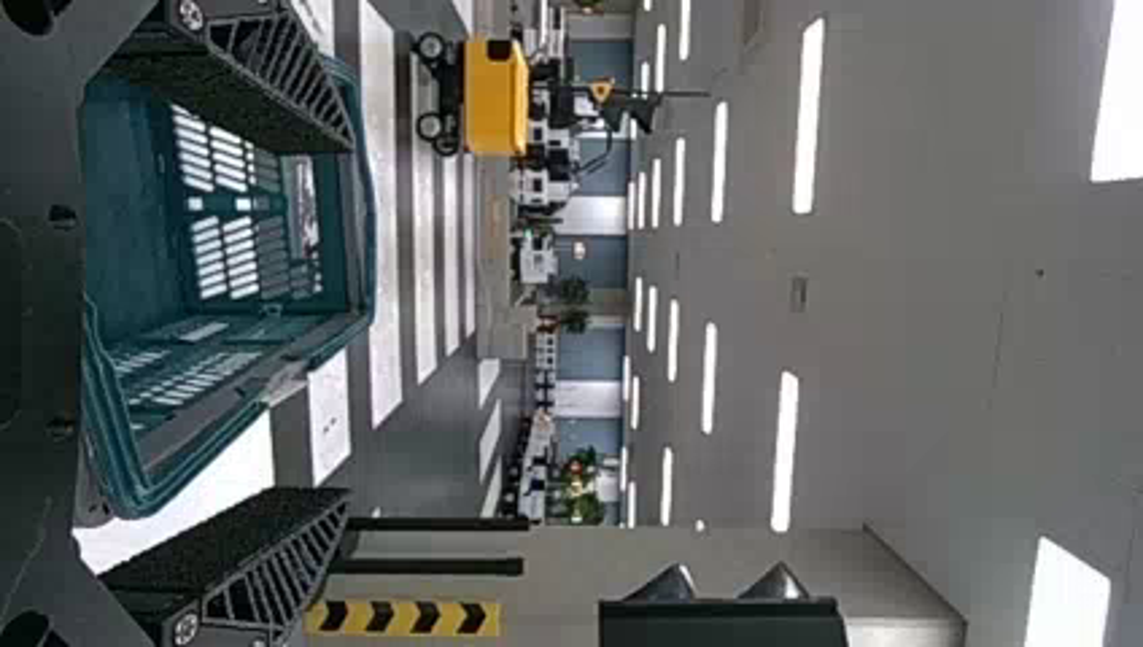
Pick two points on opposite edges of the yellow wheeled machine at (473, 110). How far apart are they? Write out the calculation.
Physical size ~ 71.9 cm
Endpoints: (473, 41), (473, 152)
Size in pixels = 152 - 41 = 111 px
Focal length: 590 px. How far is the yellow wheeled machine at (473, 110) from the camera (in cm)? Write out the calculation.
Distance from the camera = focal length * physical size / size in pixels = 590 * 71.9 / 111 = 382.2 cm
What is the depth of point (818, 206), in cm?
384.2
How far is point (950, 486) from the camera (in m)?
2.476
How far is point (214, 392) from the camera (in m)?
0.314
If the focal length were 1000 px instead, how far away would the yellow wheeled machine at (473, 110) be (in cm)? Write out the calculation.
Distance from the camera = focal length * physical size / size in pixels = 1000 * 71.9 / 111 = 647.7 cm
